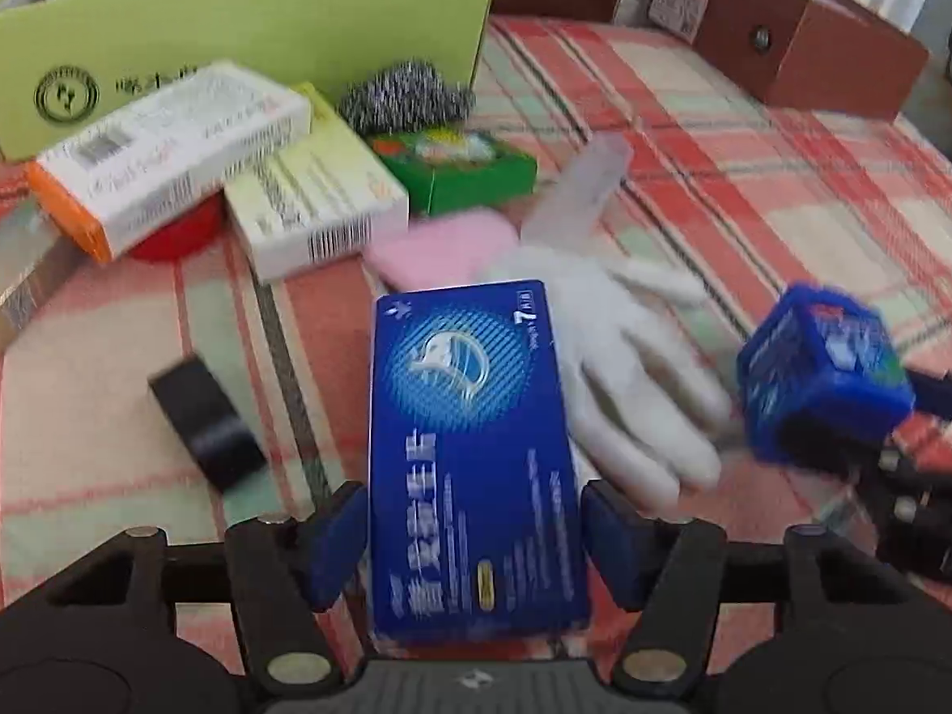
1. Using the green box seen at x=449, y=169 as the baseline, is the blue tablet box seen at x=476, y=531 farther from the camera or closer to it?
closer
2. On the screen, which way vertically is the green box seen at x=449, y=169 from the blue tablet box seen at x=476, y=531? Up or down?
up
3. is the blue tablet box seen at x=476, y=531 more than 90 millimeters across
no
